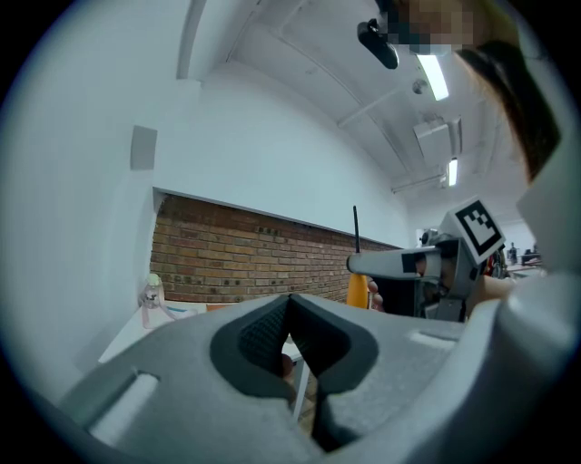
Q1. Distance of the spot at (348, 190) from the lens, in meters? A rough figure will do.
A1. 1.63 m

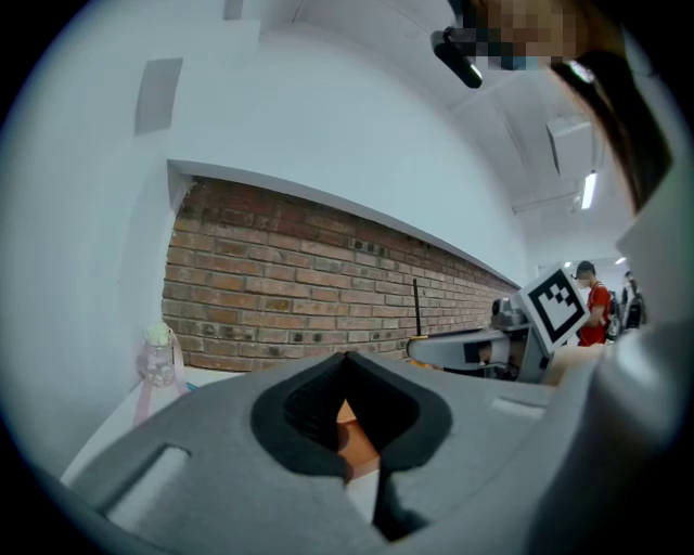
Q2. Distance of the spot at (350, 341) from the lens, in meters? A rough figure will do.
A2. 0.70 m

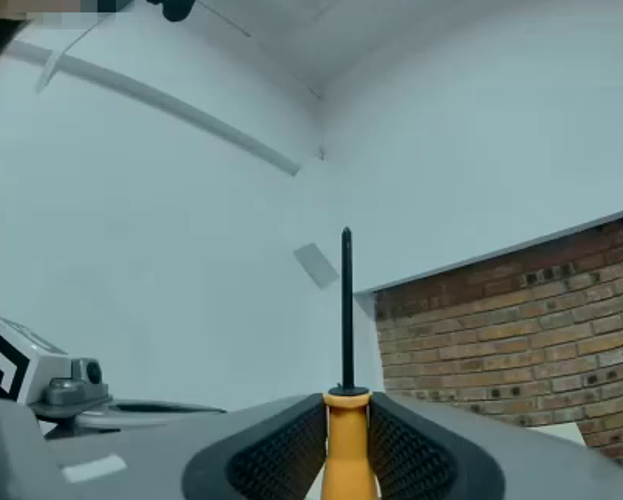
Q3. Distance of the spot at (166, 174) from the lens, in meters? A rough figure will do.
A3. 0.87 m

